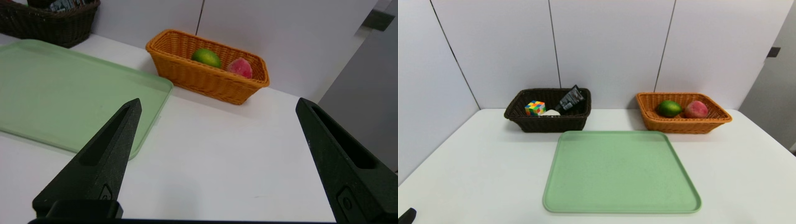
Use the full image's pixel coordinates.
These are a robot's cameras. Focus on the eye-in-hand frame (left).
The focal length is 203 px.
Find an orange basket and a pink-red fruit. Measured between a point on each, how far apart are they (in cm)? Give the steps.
Orange basket: pixel (205, 81), depth: about 46.8 cm
Pink-red fruit: pixel (239, 68), depth: about 50.5 cm
Gap across the image: about 9.4 cm
Depth gap = 50.5 - 46.8 = 3.7 cm
Distance = sqrt(gap across the image^2 + depth gap^2) = sqrt(9.4^2 + 3.7^2) = 10.1 cm
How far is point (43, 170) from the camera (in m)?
0.263
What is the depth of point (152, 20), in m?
0.581
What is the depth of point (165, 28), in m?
0.587
